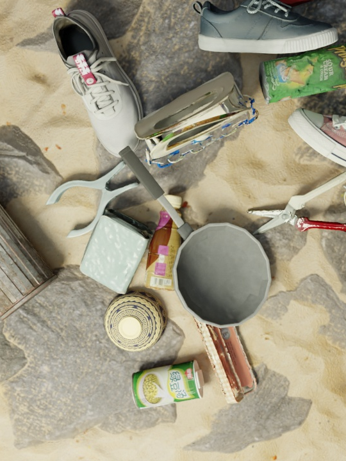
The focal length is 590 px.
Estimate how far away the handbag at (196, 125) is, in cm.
93.2
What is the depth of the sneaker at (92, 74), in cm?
97.6
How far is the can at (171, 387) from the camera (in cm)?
105.2
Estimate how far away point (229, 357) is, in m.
1.021
